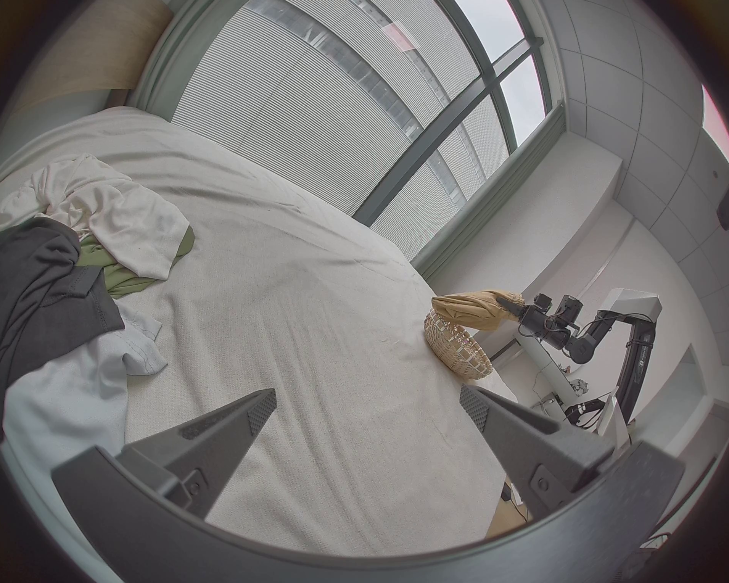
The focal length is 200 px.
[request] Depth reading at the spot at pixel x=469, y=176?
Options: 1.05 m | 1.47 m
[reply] 1.47 m
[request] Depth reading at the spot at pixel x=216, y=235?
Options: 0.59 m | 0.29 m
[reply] 0.29 m
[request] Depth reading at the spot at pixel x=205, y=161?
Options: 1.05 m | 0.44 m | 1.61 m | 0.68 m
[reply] 0.44 m
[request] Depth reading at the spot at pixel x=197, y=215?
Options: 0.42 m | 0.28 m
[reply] 0.28 m
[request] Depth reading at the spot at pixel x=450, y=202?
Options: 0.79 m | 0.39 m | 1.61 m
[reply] 1.61 m
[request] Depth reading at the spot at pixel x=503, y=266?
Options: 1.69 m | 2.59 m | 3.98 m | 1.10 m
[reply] 1.69 m
